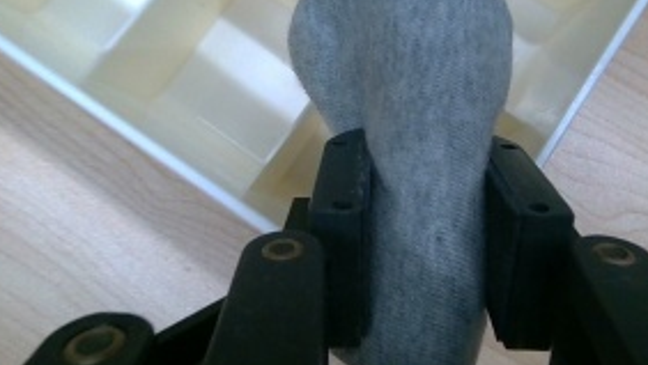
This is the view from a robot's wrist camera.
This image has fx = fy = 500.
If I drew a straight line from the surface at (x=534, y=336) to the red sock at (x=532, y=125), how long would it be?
I can't find the red sock in this picture.

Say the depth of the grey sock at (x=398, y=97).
Roughly 80 mm.

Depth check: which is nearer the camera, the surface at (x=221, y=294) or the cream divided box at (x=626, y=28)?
The closer one is the cream divided box at (x=626, y=28).

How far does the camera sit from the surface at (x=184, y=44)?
189 mm from the camera.

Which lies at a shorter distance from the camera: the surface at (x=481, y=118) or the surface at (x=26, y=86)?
Pretty sure it's the surface at (x=481, y=118).

